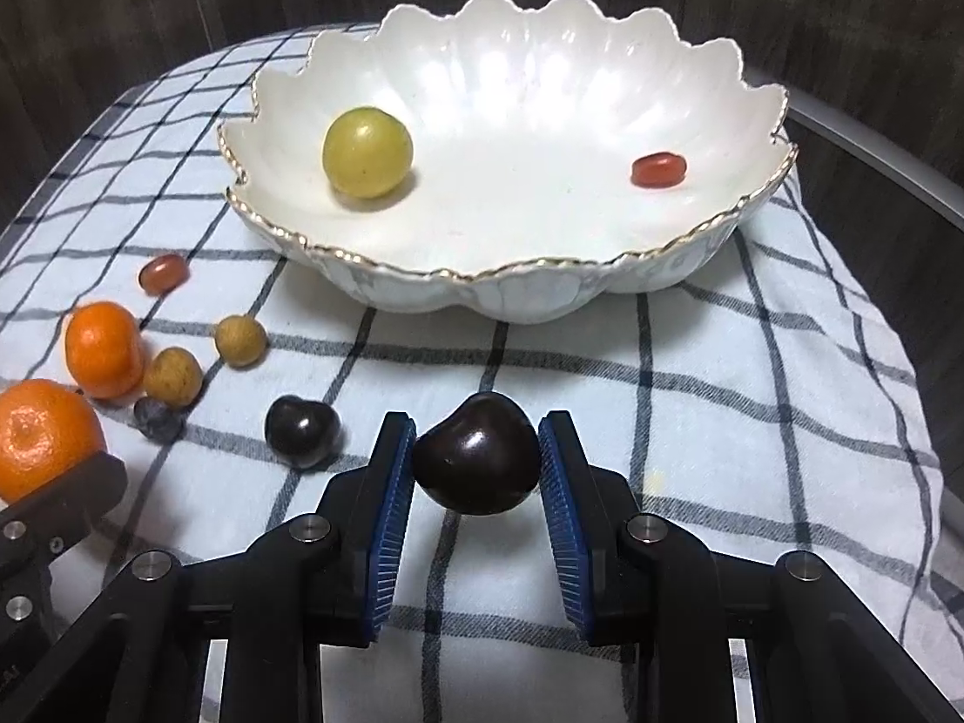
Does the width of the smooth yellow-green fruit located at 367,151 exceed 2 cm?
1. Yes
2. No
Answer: 1. Yes
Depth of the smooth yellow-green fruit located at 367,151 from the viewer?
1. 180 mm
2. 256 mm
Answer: 2. 256 mm
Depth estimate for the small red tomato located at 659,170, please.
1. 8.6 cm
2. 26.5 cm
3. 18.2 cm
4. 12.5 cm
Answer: 2. 26.5 cm
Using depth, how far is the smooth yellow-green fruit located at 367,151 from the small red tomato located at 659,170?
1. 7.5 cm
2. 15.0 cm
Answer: 2. 15.0 cm
